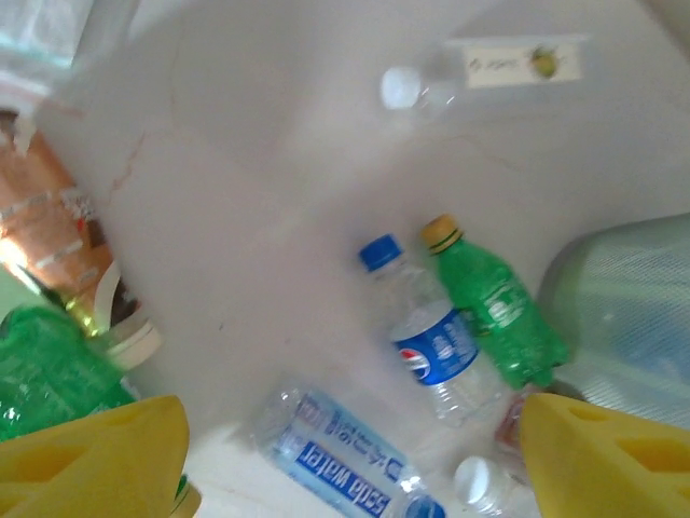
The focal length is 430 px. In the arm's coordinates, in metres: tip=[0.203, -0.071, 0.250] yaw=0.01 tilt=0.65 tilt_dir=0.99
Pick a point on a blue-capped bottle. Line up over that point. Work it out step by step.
Blue-capped bottle: at (432, 339)
Going straight down, the gripper lands at: (228, 331)
Gap right in the picture ≈ 0.136 m
Gap up in the picture ≈ -0.007 m
Picture right, in the arm's axes = (cos(yaw), sin(yaw)) = (cos(0.01), sin(0.01)) = (1.000, 0.010)
Picture up, in the arm's axes = (-sin(yaw), cos(yaw)) = (-0.010, 1.000)
Move = gap right × picture right + gap up × picture up = 0.136 × (1.000, 0.010) + (-0.007) × (-0.010, 1.000) = (0.136, -0.006) m
Target = tip + move = (0.203, -0.071) + (0.136, -0.006) = (0.339, -0.077) m
Distance to move = √(0.136² + (-0.006)²) = 0.136 m
Lined up before the move (within 0.02 m)? 0.136 ≥ 0.02, so no
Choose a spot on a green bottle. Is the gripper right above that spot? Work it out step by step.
Green bottle: at (490, 296)
Going straight down, the gripper lands at: (228, 331)
Gap right in the picture ≈ 0.186 m
Gap up in the picture ≈ 0.023 m
Picture right, in the arm's axes = (cos(yaw), sin(yaw)) = (cos(0.01), sin(0.01)) = (1.000, 0.010)
Picture up, in the arm's axes = (-sin(yaw), cos(yaw)) = (-0.010, 1.000)
Move = gap right × picture right + gap up × picture up = 0.186 × (1.000, 0.010) + 0.023 × (-0.010, 1.000) = (0.186, 0.025) m
Target = tip + move = (0.203, -0.071) + (0.186, 0.025) = (0.389, -0.046) m
Distance to move = √(0.186² + 0.025²) = 0.188 m
Lined up (within 0.02 m)? 0.188 ≥ 0.02, so no
